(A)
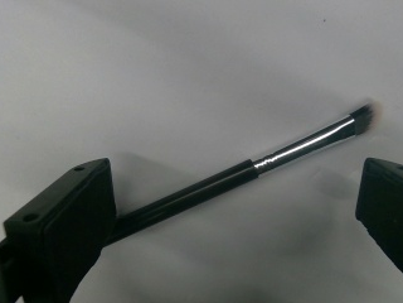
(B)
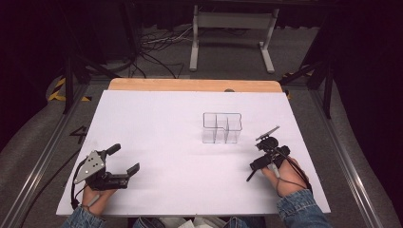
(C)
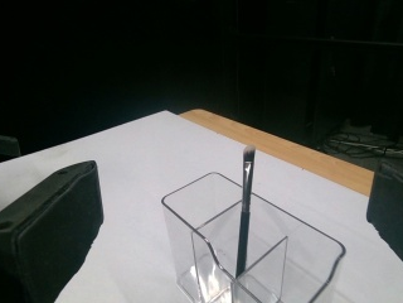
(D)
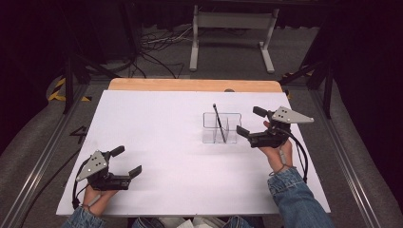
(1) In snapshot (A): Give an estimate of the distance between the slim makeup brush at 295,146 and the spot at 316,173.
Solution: 1.5 centimeters
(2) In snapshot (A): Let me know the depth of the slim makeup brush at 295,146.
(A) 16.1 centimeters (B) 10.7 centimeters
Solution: (B) 10.7 centimeters
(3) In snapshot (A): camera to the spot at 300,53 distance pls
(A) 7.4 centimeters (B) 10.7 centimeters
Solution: (B) 10.7 centimeters
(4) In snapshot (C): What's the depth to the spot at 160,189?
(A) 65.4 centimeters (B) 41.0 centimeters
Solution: (B) 41.0 centimeters
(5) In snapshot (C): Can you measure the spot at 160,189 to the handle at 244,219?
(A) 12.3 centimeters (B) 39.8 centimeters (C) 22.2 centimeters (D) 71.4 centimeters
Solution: (C) 22.2 centimeters
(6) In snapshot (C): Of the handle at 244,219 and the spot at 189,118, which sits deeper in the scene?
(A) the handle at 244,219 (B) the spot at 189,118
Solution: (B) the spot at 189,118
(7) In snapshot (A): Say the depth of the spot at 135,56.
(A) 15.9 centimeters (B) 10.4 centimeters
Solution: (B) 10.4 centimeters
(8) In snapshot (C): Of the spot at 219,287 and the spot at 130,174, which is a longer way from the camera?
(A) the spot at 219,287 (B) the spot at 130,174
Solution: (B) the spot at 130,174
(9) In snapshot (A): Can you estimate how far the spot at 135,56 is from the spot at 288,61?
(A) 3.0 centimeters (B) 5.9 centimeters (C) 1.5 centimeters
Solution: (B) 5.9 centimeters
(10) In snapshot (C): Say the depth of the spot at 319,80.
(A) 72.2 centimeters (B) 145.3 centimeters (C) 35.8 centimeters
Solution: (B) 145.3 centimeters
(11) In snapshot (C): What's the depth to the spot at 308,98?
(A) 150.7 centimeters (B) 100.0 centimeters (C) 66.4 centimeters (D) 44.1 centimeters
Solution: (A) 150.7 centimeters
